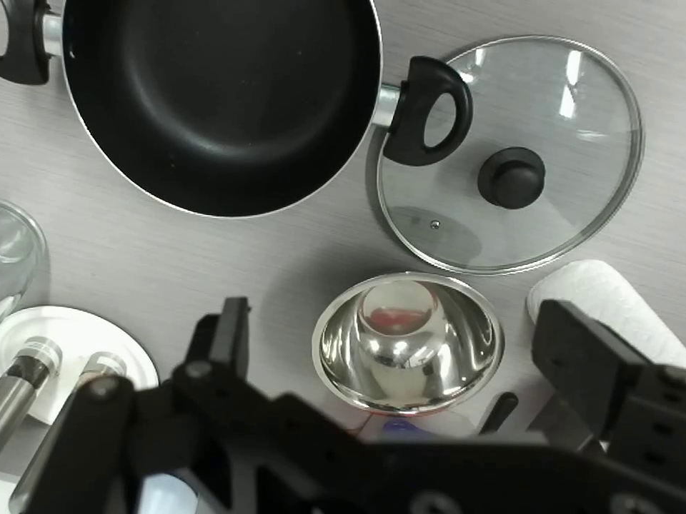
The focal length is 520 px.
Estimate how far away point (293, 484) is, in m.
0.085
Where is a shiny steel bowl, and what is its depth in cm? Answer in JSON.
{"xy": [405, 358], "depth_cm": 61.6}
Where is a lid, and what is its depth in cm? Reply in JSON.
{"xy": [583, 193], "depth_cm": 52.6}
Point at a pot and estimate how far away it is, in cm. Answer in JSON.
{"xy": [218, 107], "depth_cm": 51.1}
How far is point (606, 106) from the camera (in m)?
0.484
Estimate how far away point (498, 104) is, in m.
0.492
